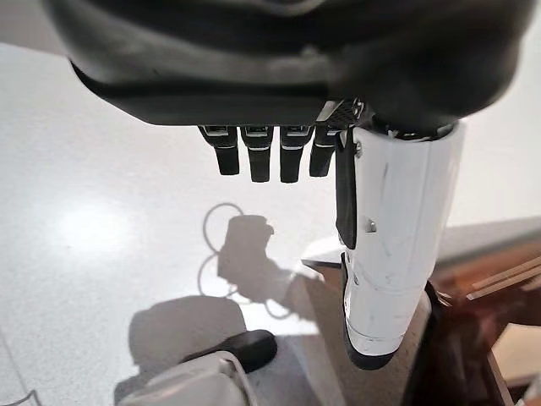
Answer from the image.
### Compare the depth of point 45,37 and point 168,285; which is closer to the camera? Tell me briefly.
Point 168,285, it seems.

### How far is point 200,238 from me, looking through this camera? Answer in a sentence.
The depth is 0.579 m.

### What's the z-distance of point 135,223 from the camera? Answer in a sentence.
Its depth is about 0.573 m.

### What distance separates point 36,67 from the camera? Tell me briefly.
0.677 m from the camera.

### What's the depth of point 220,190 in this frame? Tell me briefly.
0.624 m, roughly.

